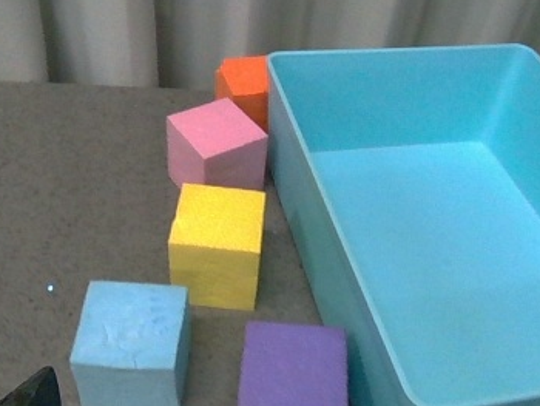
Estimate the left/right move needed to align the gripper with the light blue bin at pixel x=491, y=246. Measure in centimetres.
18.5 right

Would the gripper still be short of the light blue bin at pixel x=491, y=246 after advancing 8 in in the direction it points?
Yes

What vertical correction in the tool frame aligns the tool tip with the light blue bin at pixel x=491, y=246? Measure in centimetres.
17.8 down

